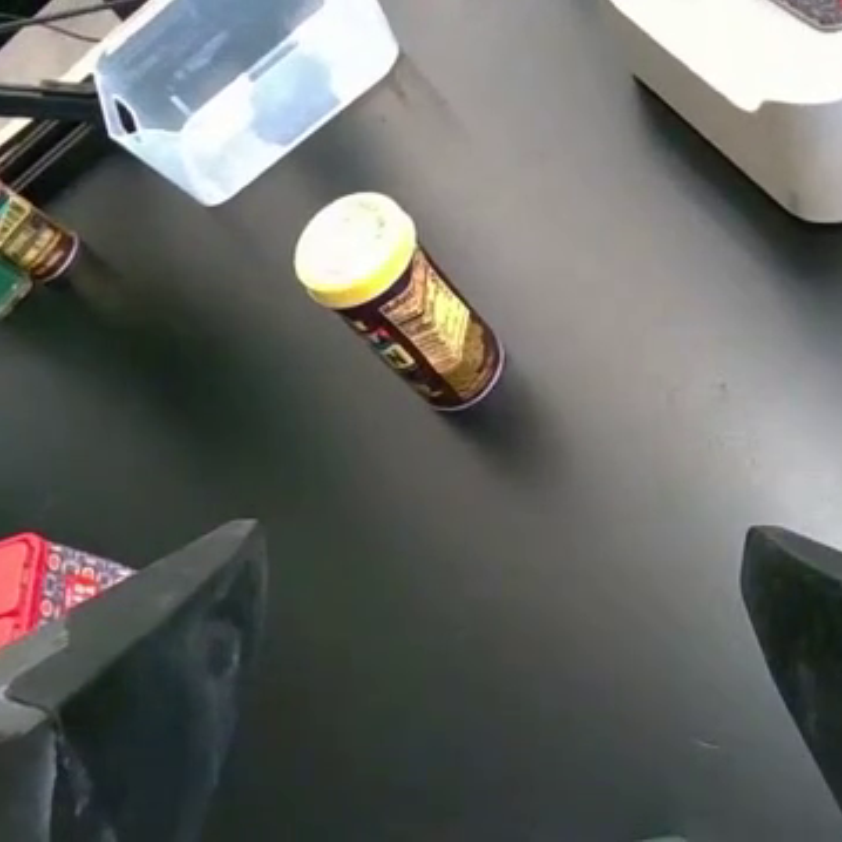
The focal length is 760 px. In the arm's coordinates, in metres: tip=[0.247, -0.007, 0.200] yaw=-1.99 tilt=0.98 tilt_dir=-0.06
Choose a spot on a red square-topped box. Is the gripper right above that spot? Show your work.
Red square-topped box: at (34, 575)
Going straight down, the gripper lands at: (739, 744)
Error right in the image ~ -0.286 m
Error up in the image ~ 0.079 m
Image right, in the arm's axes = (cos(yaw), sin(yaw)) = (cos(-1.99), sin(-1.99)) = (-0.407, -0.913)
Image up, in the arm's axes = (-sin(yaw), cos(yaw)) = (0.913, -0.407)
Move = error right * image right + error up * image up = -0.286 * (-0.407, -0.913) + 0.079 * (0.913, -0.407) = (0.189, 0.229) m
Target = tip + move = (0.247, -0.007) + (0.189, 0.229) = (0.436, 0.222) m
Length of the move = sqrt(0.189**2 + 0.229**2) = 0.297 m
Lined up (within 0.02 m)? 0.297 >= 0.02, so no
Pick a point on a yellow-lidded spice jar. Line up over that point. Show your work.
Yellow-lidded spice jar: at (367, 270)
Going straight down, the gripper lands at: (739, 744)
Error right in the image ~ -0.090 m
Error up in the image ~ 0.162 m
Image right, in the arm's axes = (cos(yaw), sin(yaw)) = (cos(-1.99), sin(-1.99)) = (-0.407, -0.913)
Image up, in the arm's axes = (-sin(yaw), cos(yaw)) = (0.913, -0.407)
Move = error right * image right + error up * image up = -0.090 * (-0.407, -0.913) + 0.162 * (0.913, -0.407) = (0.185, 0.016) m
Target = tip + move = (0.247, -0.007) + (0.185, 0.016) = (0.432, 0.009) m
Length of the move = sqrt(0.185**2 + 0.016**2) = 0.186 m
Lined up before the move (within 0.02 m)? 0.186 >= 0.02, so no
